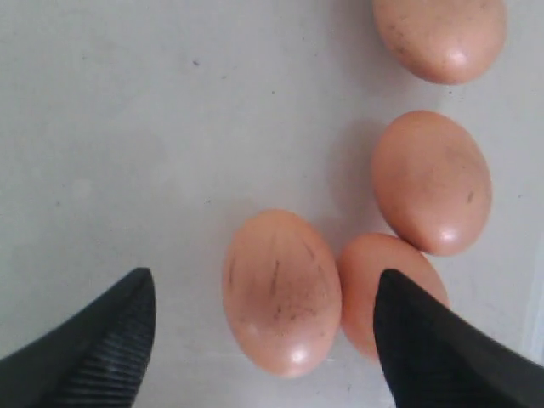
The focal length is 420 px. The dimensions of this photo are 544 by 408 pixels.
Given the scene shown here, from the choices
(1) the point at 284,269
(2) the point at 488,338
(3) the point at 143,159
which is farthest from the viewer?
(3) the point at 143,159

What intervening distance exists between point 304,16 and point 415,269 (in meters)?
0.110

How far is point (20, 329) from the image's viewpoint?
155 millimetres

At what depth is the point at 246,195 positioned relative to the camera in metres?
0.174

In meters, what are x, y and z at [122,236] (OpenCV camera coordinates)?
(-0.057, 0.019, 0.162)

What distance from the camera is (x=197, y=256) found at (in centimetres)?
17.0

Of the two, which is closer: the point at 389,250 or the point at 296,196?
the point at 389,250

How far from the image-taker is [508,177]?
0.210 m

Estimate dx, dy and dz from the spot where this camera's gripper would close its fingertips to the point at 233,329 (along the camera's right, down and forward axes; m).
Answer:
(-0.012, 0.015, 0.018)

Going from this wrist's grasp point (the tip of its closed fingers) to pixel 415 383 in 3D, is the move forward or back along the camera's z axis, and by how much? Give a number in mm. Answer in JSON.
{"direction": "back", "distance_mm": 26}

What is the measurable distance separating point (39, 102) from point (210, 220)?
0.075 metres

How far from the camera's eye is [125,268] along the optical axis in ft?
0.534

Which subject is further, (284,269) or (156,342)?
(156,342)

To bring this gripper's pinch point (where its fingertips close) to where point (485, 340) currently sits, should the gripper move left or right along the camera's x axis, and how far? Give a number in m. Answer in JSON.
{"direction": "right", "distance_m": 0.042}

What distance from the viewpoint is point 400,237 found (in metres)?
0.158

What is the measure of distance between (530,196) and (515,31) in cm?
8.2

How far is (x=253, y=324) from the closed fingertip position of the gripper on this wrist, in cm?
1.6

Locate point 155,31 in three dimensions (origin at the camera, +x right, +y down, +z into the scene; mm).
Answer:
(-44, -59, 159)

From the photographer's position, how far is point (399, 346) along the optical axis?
0.103 meters

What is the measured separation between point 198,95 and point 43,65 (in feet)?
0.180

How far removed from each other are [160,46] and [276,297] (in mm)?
103

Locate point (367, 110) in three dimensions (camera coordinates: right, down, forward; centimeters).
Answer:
(4.3, -3.4, 18.6)

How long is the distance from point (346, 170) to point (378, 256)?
49 millimetres

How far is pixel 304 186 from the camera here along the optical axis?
0.181 metres

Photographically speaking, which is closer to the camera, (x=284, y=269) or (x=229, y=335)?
(x=284, y=269)

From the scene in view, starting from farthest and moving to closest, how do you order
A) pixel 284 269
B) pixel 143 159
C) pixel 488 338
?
pixel 143 159
pixel 284 269
pixel 488 338

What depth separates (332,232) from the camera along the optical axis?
0.186 meters
